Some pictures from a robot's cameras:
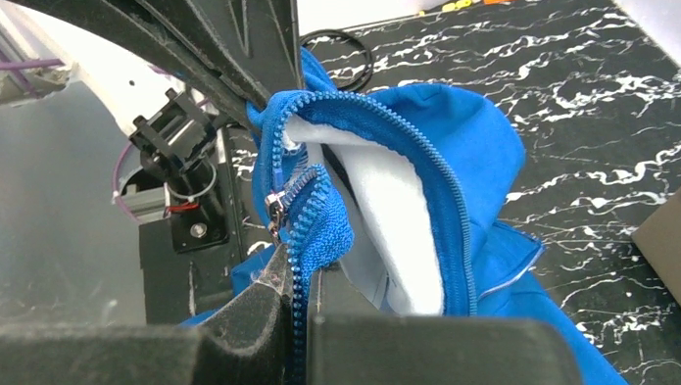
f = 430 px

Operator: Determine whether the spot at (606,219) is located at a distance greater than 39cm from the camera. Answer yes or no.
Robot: yes
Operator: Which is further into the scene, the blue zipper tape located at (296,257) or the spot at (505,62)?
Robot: spot at (505,62)
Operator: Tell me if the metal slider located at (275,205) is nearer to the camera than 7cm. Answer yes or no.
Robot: no
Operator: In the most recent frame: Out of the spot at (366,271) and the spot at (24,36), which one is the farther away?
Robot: spot at (24,36)
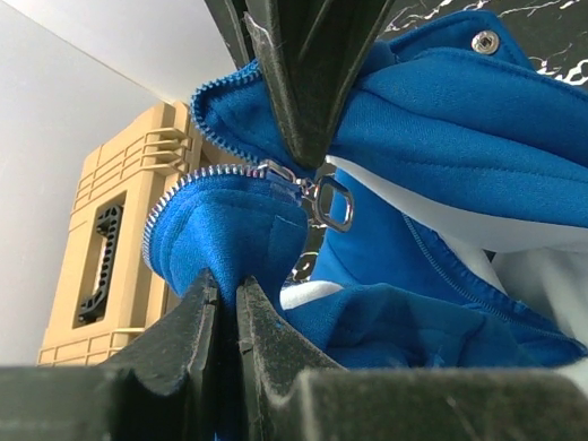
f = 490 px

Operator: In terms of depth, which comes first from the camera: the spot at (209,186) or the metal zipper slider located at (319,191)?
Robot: spot at (209,186)
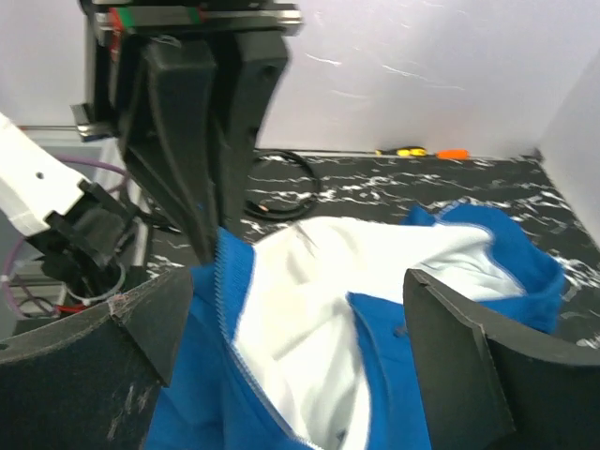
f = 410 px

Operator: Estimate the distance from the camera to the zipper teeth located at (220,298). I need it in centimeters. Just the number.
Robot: 18.7
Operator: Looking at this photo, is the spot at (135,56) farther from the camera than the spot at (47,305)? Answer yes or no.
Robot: no
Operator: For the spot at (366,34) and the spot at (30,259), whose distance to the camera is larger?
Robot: spot at (366,34)
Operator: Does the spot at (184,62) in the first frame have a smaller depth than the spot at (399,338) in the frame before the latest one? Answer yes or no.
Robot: yes
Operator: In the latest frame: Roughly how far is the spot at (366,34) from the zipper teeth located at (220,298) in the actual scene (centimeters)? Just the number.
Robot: 56.5
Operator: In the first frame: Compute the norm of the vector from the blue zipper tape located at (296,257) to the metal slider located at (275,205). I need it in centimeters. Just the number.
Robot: 2.2
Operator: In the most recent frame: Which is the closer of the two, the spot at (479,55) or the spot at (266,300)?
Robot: spot at (266,300)
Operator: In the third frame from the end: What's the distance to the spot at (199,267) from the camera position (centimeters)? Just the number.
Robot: 51.2
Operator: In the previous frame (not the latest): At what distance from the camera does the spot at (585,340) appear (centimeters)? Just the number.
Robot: 41.0
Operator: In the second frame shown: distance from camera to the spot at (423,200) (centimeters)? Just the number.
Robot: 20.4
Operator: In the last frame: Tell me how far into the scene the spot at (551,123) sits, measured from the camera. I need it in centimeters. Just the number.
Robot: 78.3
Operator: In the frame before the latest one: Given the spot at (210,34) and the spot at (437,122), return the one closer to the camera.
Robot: spot at (437,122)
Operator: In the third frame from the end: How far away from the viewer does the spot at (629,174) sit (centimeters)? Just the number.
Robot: 57.1
